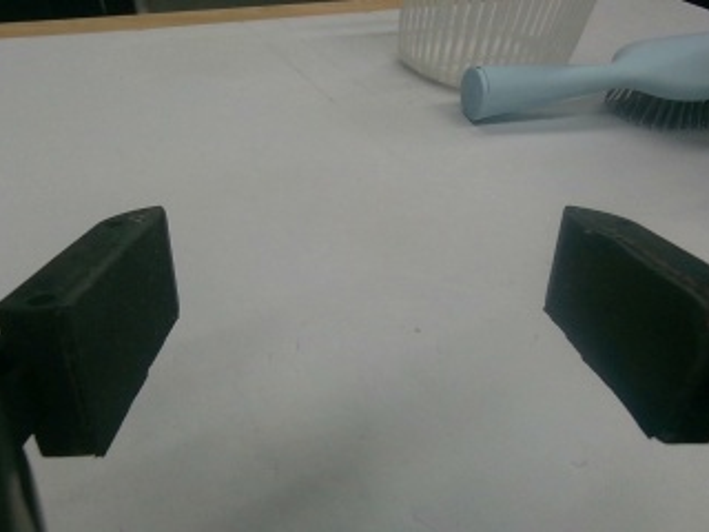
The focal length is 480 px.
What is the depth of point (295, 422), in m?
0.138
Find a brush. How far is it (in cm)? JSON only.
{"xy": [699, 80], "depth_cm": 28.8}
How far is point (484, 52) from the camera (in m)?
0.300
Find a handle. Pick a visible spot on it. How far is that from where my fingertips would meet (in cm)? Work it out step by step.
Where the fingertips would meet: pixel (362, 245), depth ≈ 10.8 cm
Handle: pixel (501, 89), depth ≈ 27.6 cm
Forward = object depth − fingertip depth = 27.6 − 10.8 = 16.8 cm
Right of the fingertips ≈ 8.7 cm
Down from the fingertips ≈ -9.7 cm
Straight-line distance = √(forward² + right² + down²) = √(16.8² + 8.7² + (-9.7)²) = 21.3 cm
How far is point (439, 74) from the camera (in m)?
0.313
